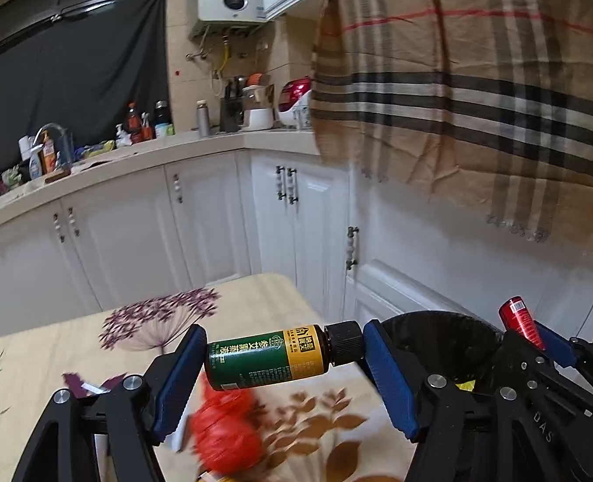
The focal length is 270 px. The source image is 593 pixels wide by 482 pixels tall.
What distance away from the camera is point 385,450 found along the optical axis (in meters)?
0.146

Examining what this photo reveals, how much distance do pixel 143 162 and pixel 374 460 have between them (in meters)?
1.023

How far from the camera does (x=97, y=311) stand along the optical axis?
895mm

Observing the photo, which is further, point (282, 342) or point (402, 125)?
point (402, 125)

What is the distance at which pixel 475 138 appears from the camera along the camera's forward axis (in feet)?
0.987

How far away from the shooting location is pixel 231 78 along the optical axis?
4.136ft

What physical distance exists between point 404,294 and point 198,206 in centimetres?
83.2

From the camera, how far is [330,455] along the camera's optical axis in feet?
0.488

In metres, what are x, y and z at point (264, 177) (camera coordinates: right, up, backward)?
(-0.119, 0.243, -1.002)

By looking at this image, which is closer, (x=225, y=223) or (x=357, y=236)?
(x=357, y=236)

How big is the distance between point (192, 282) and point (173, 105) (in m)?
0.999

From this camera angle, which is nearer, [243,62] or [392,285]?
[392,285]

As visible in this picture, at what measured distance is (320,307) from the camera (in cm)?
92.2

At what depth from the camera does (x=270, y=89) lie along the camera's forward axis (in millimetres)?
1335

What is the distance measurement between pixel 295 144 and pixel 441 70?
0.493m

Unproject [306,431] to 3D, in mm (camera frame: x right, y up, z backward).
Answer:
(10, -145, -169)

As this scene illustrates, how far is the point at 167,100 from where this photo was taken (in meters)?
1.274
